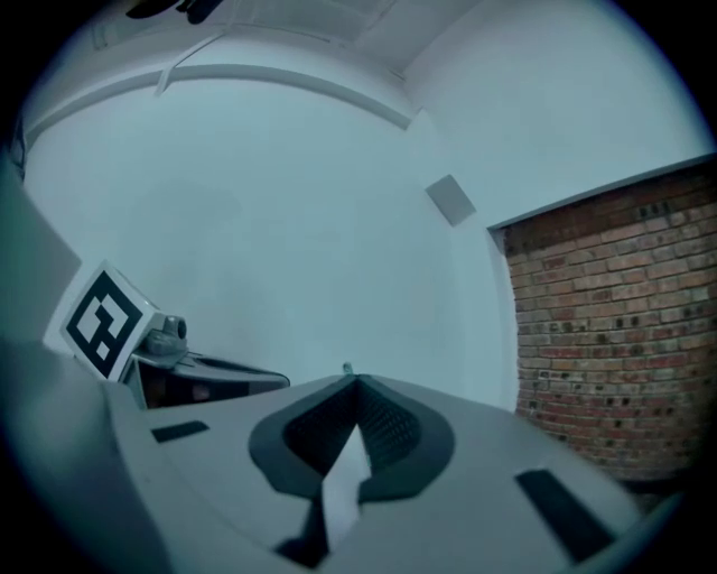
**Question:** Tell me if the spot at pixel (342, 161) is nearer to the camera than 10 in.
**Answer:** no

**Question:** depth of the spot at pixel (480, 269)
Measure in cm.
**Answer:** 65.0 cm

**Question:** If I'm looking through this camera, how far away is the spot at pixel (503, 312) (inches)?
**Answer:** 23.9 in

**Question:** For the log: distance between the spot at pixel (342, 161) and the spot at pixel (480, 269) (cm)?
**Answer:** 70.3 cm

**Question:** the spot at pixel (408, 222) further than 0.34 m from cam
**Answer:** yes

